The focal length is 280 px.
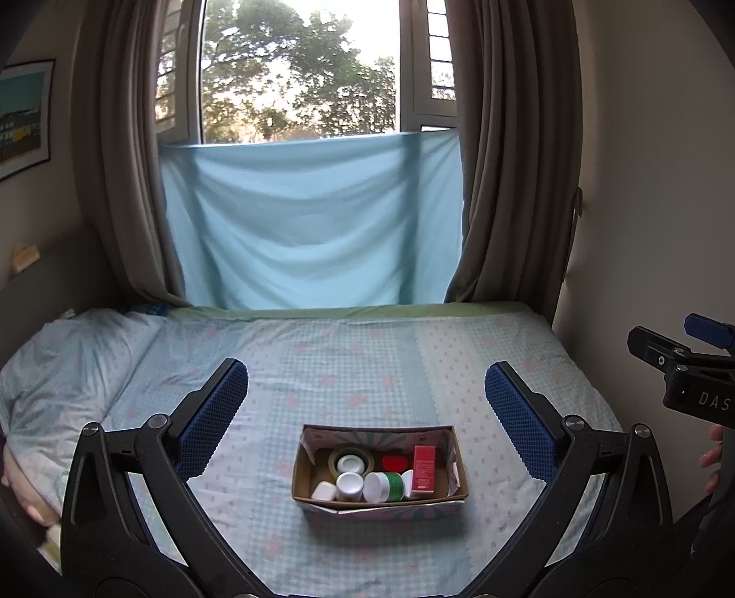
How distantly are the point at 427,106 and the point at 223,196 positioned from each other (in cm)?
89.4

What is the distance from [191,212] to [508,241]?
1.319 m

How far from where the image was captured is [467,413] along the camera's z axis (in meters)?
0.636

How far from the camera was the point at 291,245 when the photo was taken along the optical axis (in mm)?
1144

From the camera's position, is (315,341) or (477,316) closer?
(315,341)

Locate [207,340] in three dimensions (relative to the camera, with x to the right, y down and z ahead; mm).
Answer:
(-566, 207, 874)

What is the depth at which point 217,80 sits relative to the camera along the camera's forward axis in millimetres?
838

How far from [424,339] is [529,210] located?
604 mm

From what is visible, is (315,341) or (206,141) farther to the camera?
(206,141)

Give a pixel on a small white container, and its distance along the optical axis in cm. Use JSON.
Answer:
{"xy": [324, 491], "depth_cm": 45.4}

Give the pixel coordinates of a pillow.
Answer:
(69, 359)

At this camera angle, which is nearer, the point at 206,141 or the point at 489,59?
the point at 489,59

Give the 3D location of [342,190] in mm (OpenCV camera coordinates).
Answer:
(-98, -355, 1056)

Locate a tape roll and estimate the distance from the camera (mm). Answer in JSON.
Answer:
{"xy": [351, 455], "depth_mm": 530}

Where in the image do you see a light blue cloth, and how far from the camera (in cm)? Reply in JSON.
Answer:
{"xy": [312, 229], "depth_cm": 111.8}

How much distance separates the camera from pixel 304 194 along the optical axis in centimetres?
105.6

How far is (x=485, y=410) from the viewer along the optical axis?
2.091 ft

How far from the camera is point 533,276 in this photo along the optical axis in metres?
1.049

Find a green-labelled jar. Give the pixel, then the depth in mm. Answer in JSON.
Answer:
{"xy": [384, 486], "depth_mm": 423}

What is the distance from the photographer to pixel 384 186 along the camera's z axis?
105.5 centimetres

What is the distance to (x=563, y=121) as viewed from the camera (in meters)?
0.722

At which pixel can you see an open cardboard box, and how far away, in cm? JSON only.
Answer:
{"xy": [391, 508], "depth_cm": 38.2}

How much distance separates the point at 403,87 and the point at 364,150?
0.302 meters
